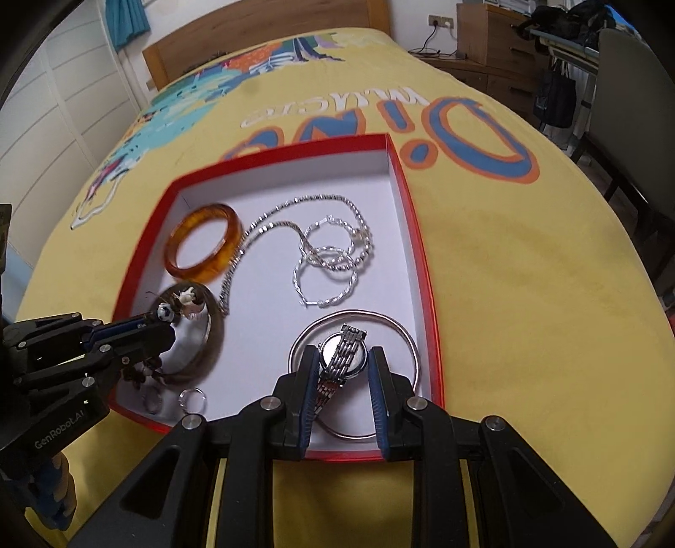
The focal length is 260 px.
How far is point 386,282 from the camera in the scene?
0.500 ft

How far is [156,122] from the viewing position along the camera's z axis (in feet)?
2.005

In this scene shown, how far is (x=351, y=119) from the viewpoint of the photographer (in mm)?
258

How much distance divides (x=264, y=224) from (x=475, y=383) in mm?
178

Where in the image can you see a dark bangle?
(215, 337)

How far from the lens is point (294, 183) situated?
20.6cm

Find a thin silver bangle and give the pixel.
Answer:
[404, 332]

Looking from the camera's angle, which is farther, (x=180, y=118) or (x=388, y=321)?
(x=180, y=118)

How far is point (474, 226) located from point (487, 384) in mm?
104

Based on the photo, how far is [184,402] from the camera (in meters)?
0.131

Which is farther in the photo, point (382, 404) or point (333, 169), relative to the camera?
point (333, 169)

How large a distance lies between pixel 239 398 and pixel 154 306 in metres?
0.104

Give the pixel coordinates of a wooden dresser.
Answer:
[484,28]

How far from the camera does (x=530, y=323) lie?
12.1 cm

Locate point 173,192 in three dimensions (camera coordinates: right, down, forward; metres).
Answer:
(-0.161, -0.090, 0.196)

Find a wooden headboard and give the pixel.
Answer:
(261, 38)

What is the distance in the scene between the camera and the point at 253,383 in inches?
5.25

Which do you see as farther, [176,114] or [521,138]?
[176,114]

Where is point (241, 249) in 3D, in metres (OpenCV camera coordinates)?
(-0.076, -0.028, 0.182)

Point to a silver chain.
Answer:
(295, 201)

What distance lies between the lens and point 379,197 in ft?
0.612

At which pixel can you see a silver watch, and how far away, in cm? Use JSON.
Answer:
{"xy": [341, 350], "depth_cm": 12.2}

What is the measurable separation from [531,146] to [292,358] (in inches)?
13.48
